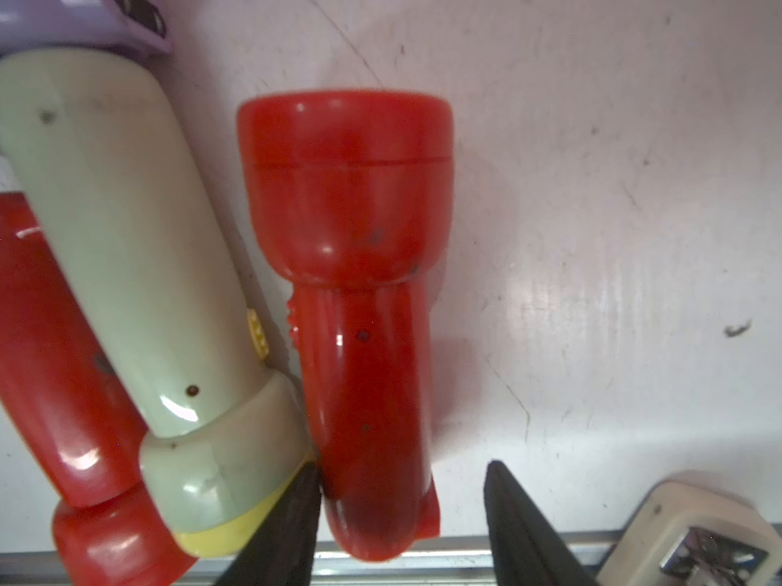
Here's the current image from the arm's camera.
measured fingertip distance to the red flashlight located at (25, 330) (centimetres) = 11.4
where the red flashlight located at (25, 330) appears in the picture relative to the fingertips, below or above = above
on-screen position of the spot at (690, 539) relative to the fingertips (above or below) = below
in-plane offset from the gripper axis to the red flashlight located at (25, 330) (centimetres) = 10.7 left / 3.8 up
